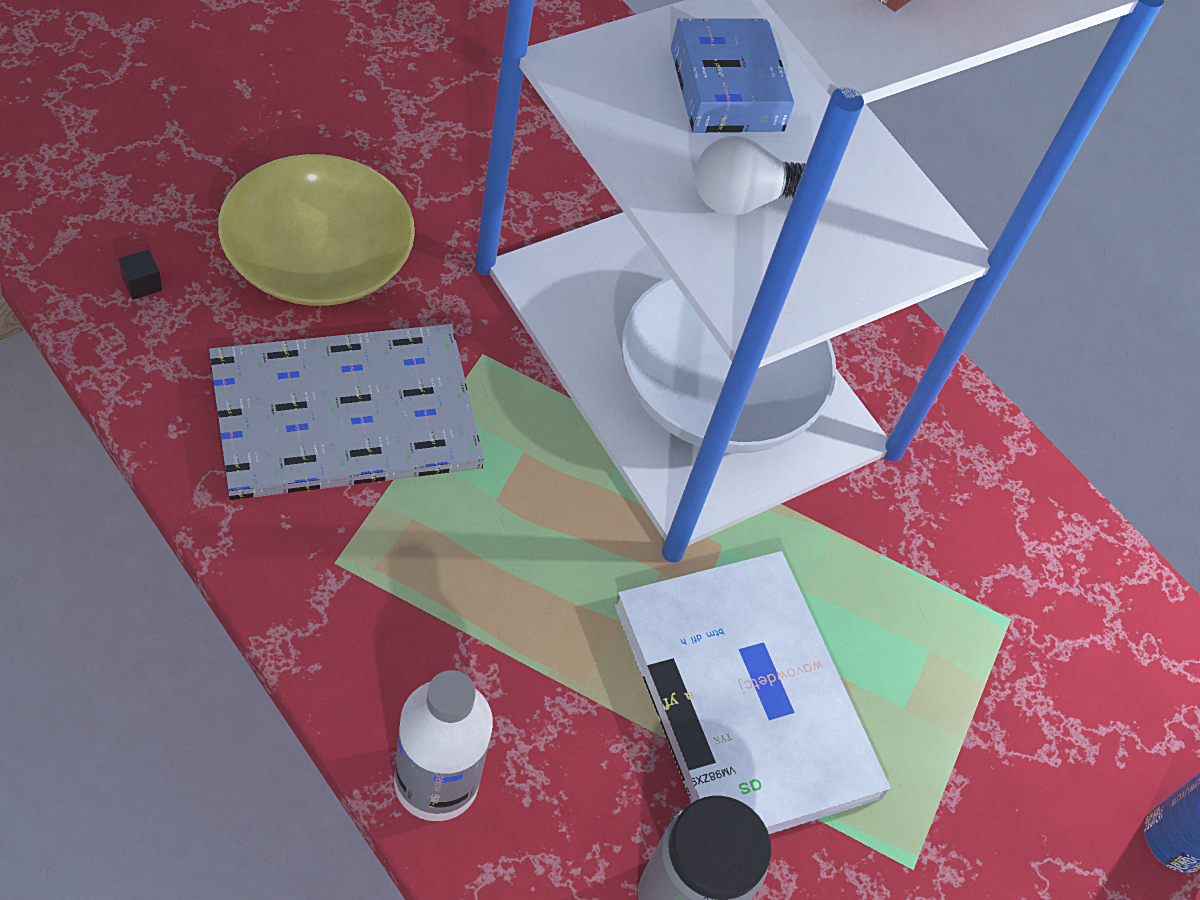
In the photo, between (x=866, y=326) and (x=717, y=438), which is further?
(x=866, y=326)

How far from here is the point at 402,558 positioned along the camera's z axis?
1.20 m

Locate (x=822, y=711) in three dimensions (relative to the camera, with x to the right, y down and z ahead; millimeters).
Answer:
(164, 193, 1158)

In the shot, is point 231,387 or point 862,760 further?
point 231,387

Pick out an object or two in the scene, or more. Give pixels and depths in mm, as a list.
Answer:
- box [731,75]: 1132 mm
- book [750,693]: 1158 mm

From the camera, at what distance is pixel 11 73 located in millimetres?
1405

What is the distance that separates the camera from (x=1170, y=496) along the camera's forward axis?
2508mm

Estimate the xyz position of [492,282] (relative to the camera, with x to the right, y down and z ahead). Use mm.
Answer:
(-93, -145, 1358)

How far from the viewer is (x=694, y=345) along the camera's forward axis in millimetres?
1334

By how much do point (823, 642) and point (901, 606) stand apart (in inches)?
3.48

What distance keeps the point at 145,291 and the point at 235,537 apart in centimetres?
24.3

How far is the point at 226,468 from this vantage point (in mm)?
1204

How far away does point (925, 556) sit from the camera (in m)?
1.27

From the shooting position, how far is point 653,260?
1.39 meters

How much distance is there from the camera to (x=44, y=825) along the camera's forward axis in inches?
77.31

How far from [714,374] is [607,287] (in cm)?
12.5

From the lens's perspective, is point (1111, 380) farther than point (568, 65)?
Yes

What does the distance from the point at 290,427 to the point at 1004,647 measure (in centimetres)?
58.7
